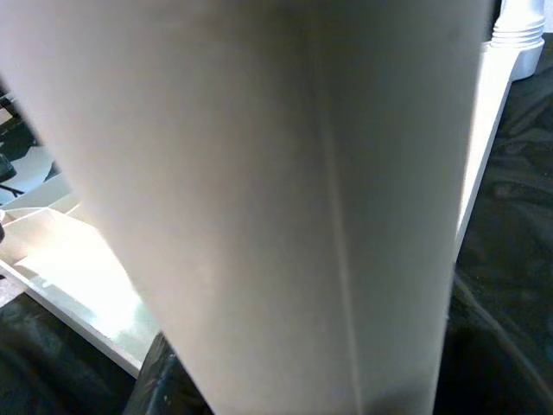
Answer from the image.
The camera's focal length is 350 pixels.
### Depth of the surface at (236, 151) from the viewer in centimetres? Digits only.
4.1

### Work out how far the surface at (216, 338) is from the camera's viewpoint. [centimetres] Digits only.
5.8

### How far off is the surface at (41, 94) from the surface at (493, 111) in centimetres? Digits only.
28.6

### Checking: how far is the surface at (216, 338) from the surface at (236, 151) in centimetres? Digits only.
3.4

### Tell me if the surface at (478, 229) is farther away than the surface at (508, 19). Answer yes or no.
no

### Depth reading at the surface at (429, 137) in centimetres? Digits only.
4.3

